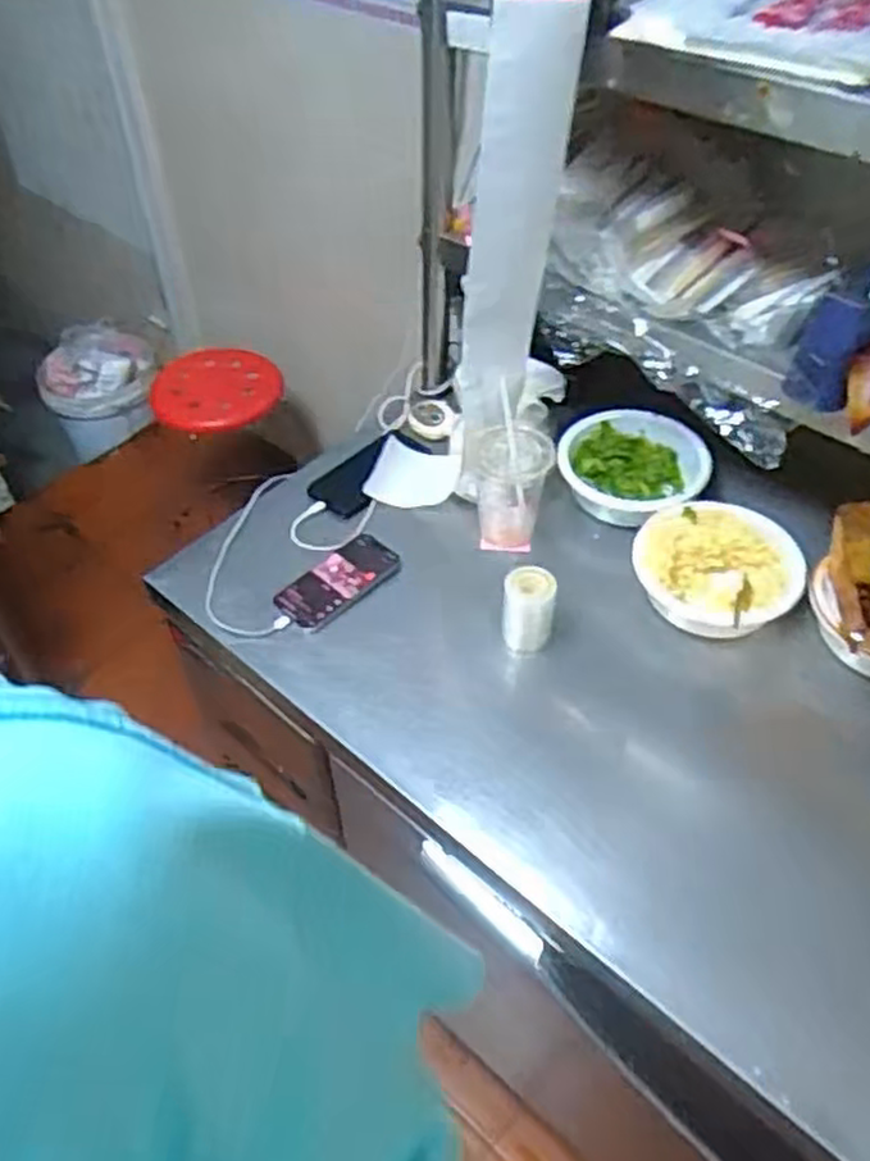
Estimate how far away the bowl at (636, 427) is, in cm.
111.2
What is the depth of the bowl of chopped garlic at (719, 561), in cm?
99.9
